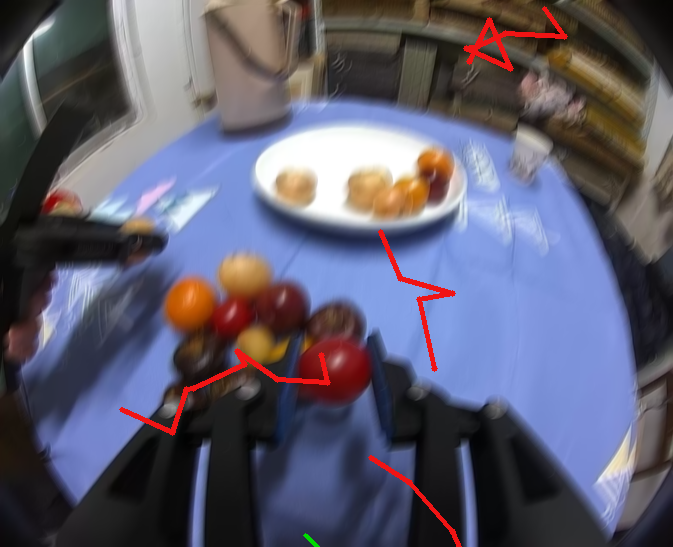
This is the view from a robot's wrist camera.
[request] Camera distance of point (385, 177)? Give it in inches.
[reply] ~9.6 inches.
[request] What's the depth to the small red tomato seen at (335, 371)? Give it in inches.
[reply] ~3.6 inches.
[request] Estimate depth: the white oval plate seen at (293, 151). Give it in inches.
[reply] ~13.5 inches.
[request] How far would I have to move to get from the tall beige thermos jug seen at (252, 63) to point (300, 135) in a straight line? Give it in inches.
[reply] ~6.9 inches.
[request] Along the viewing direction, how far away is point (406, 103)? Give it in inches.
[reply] ~43.5 inches.
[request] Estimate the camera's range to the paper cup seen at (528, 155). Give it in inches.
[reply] ~11.9 inches.
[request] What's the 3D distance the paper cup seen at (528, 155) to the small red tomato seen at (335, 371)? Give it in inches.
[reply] ~17.8 inches.
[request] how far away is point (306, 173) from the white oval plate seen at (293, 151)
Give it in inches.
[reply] ~4.4 inches.
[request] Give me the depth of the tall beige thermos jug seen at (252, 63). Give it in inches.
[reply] ~12.3 inches.
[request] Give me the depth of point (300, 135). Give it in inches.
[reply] ~13.8 inches.
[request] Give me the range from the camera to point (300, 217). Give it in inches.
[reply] ~9.3 inches.
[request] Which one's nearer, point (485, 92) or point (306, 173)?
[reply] Point (306, 173).
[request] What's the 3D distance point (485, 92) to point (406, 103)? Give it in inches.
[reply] ~17.1 inches.
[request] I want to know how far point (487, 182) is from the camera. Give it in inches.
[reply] ~13.0 inches.
